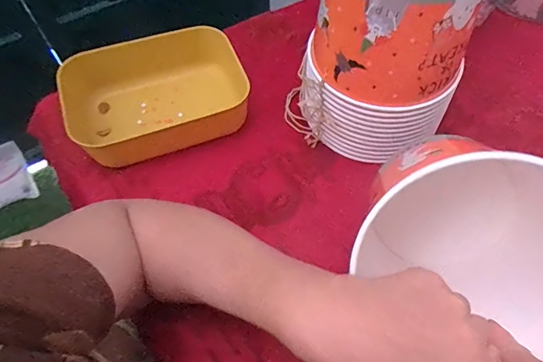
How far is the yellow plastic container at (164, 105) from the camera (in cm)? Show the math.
Endpoints: (62, 119), (247, 74)
Actual size ≈ 22.0 cm
Size in pixels = sqrt((247 - 62)^2 + (119 - 74)^2) = 190 px
Focal length ≈ 400 px
Depth = focal length * actual size / size in pixels = 400 * 22.0 / 190 = 46.3 cm
